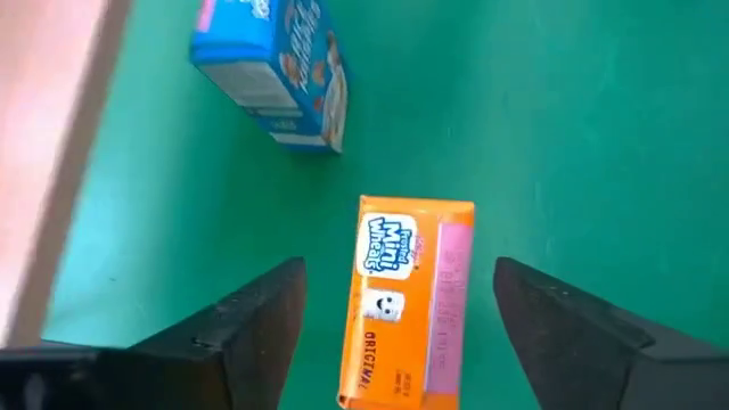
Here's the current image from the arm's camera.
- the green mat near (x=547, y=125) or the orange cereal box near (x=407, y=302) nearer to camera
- Pretty sure it's the orange cereal box.
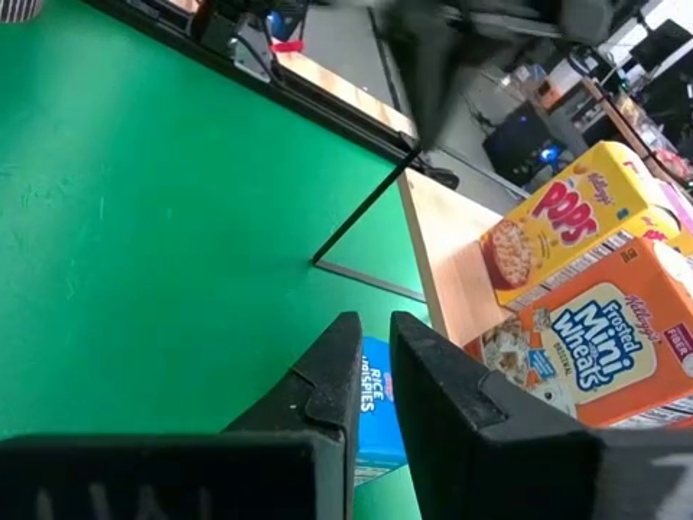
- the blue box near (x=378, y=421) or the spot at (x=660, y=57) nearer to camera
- Pretty sure it's the blue box near (x=378, y=421).
